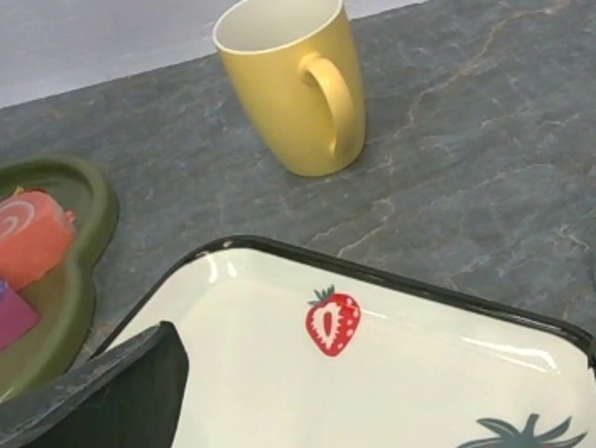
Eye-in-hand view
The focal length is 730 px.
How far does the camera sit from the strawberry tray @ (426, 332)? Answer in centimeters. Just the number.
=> 36.2
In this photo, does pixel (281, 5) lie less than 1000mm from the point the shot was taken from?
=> Yes.
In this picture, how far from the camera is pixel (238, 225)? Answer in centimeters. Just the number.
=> 47.4
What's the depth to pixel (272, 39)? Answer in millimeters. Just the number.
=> 470
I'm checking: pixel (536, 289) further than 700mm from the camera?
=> No.
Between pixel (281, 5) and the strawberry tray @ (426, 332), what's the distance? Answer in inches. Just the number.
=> 9.0
